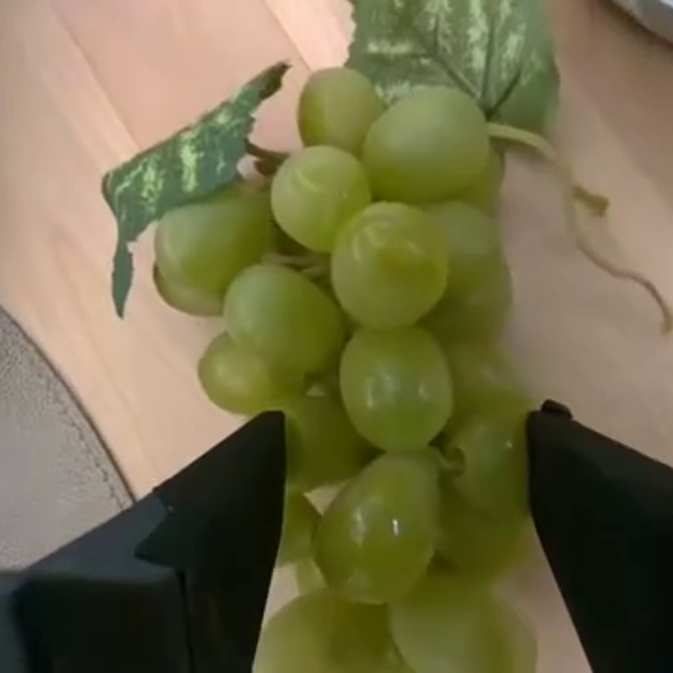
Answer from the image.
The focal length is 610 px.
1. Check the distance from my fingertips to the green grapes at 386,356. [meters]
about 0.024 meters
